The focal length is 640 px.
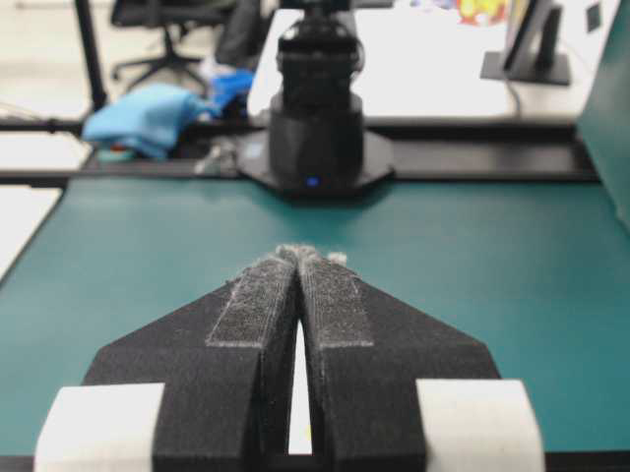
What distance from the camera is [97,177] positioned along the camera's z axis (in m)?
0.833

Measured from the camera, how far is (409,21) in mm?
1541

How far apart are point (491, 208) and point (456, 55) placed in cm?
63.0

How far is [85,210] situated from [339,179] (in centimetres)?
30.6

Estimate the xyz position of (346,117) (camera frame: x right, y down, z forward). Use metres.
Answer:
(0.040, -0.148, 0.740)

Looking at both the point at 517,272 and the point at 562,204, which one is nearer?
the point at 517,272

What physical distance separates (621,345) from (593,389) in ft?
0.240

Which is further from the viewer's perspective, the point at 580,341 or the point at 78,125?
the point at 78,125

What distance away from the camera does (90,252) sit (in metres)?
0.688

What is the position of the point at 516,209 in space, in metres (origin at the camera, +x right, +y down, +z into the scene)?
(0.253, -0.044, 0.789)

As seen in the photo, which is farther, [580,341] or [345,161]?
[345,161]

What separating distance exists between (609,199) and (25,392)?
2.315ft

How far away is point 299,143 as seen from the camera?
0.750 metres

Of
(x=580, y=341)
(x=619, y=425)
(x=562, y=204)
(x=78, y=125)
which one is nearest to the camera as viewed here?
(x=619, y=425)

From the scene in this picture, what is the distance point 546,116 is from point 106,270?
73.4 centimetres

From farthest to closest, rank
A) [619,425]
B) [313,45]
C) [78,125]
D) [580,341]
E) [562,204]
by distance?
[78,125] > [562,204] > [313,45] > [580,341] > [619,425]

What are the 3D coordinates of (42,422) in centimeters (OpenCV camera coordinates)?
(-20.5, 13.5, 48.8)

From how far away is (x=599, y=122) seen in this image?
2.682 ft

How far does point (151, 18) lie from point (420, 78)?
1858mm

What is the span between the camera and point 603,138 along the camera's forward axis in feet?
2.633

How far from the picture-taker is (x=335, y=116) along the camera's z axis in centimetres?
73.4

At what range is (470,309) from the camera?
2.025 ft

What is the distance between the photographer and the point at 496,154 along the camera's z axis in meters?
0.912
